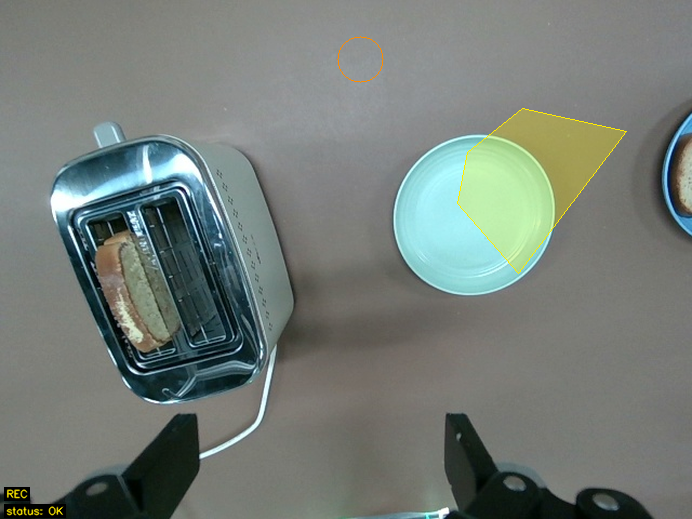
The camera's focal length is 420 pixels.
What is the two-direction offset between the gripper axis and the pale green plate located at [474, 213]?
16.9 centimetres right; 9.4 centimetres up

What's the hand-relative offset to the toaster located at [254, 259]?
8.6 centimetres left; 4.3 centimetres up; 26.3 centimetres forward

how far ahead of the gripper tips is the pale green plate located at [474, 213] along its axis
around 38.3 centimetres

